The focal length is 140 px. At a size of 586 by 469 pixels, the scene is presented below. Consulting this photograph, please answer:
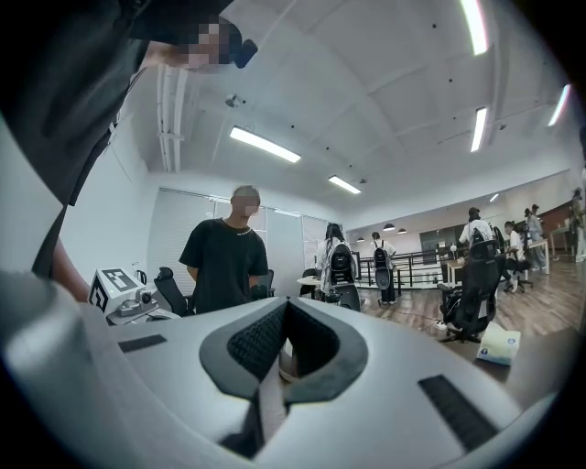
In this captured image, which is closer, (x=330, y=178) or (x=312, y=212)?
(x=330, y=178)

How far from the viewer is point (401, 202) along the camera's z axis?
3.54 metres

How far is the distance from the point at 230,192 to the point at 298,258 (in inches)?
85.64

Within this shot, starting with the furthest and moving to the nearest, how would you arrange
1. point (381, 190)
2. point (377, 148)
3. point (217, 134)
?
point (381, 190) → point (377, 148) → point (217, 134)

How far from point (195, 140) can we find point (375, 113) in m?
3.70

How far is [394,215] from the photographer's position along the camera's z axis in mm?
3720

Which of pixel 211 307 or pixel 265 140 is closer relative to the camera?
pixel 211 307

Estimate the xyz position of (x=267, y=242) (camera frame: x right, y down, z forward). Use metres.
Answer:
(-0.523, 0.244, 2.991)

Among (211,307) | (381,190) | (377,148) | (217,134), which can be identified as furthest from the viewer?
(381,190)

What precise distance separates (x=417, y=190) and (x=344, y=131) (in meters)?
2.78

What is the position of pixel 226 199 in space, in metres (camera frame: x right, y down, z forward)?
(-1.317, -0.647, 2.616)

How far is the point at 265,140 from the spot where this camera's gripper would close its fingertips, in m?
2.25

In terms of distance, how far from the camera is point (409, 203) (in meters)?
3.33

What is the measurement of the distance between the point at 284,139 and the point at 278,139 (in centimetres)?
12.2

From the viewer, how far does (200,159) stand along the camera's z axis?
236.9 cm

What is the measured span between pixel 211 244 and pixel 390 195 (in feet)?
16.10

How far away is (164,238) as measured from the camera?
5.988 ft

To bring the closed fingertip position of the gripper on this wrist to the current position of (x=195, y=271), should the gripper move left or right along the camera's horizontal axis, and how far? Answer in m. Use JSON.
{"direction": "left", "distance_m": 0.568}

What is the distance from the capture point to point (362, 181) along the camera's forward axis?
114.35 inches

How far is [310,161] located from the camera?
3428mm

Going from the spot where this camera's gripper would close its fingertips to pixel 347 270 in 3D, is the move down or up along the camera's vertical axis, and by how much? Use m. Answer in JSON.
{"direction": "down", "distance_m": 0.401}

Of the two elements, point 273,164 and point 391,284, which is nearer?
point 391,284

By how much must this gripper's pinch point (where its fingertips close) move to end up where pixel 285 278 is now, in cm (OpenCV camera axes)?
(-14.1, 103.6, 294.5)

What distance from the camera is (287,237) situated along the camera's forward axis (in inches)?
130.37

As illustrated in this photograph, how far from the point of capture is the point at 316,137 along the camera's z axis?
271.4 centimetres

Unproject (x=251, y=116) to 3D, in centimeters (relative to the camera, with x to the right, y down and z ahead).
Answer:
(-76.0, -215.6, 211.5)

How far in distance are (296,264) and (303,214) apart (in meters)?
1.36
